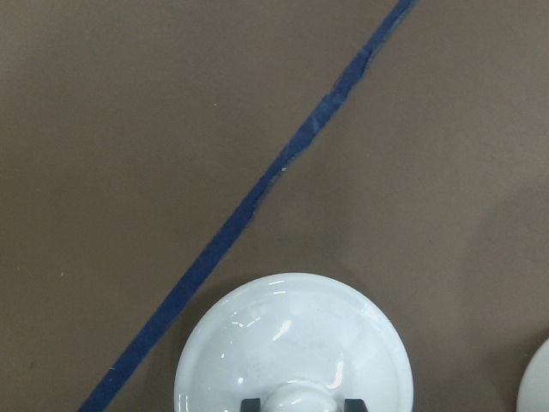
> So how far is the spot at pixel (3, 64) from the spot at pixel (204, 332)?
A. 4 inches B. 6 inches
B
> From the viewpoint of this shot, is the spot at pixel (3, 64) under 3 inches away?
A. Yes B. No
B
> Depth of the spot at pixel (204, 332) from the viewer?
A. 4 inches B. 13 inches C. 24 inches D. 7 inches
D
> What depth would a depth sensor at the camera report for the spot at pixel (114, 189)?
A. 4 inches B. 7 inches C. 1 inch D. 2 inches
B
> Camera-to-spot at pixel (459, 257) range?
A. 5 inches B. 8 inches
B
> Depth reading at the spot at pixel (153, 114)?
A. 4 inches B. 7 inches
B
> How far off is the spot at pixel (328, 274) from whoever took this picture?
A. 13 inches B. 7 inches C. 2 inches D. 4 inches
B
